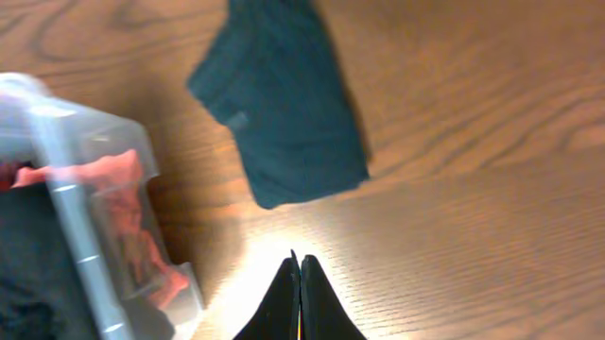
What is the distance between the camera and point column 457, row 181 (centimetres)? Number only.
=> 29.4
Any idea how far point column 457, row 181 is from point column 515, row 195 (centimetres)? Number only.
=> 5.5
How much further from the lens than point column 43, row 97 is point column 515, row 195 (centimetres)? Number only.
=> 7.3
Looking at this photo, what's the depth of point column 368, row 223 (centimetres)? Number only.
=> 30.9
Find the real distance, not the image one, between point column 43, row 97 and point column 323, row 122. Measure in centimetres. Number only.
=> 21.7
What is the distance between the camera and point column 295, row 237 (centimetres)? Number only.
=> 32.1
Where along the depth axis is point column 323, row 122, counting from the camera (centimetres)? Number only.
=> 29.0
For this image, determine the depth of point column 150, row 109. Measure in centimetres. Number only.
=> 33.3
